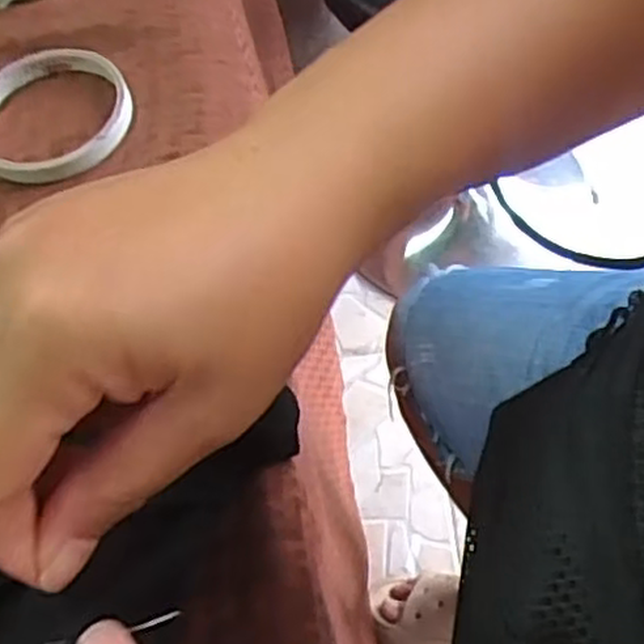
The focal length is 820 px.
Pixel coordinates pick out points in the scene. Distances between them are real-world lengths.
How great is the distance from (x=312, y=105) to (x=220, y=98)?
24.9 cm

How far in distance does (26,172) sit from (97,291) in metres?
0.28

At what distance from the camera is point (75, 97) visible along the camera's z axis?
0.46m

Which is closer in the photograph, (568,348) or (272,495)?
(272,495)

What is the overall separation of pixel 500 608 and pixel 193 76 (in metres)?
0.32

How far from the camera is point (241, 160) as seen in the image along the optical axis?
0.20 meters

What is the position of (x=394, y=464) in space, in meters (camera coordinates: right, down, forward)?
(0.092, 0.178, 1.041)

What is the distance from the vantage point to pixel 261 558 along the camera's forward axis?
0.33 meters

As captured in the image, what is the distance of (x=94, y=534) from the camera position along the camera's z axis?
0.670 feet

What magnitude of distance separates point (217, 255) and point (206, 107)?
276 mm

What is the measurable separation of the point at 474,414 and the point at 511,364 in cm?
4.9

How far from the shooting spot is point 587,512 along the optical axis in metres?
0.23

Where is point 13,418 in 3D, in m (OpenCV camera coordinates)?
(-0.064, 0.020, 0.175)

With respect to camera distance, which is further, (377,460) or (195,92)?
(377,460)

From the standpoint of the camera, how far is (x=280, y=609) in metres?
0.32

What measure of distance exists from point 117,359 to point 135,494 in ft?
0.14

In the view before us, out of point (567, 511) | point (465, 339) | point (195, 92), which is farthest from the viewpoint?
point (465, 339)

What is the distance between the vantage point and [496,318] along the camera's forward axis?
54.9cm

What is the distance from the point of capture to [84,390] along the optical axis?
0.579 feet

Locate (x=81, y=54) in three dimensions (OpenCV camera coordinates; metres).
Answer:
(-0.133, -0.149, 0.454)

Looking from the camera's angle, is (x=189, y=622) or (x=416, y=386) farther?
(x=416, y=386)

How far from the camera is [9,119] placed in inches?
17.97

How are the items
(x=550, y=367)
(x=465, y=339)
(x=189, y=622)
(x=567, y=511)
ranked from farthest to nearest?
(x=465, y=339) → (x=550, y=367) → (x=189, y=622) → (x=567, y=511)
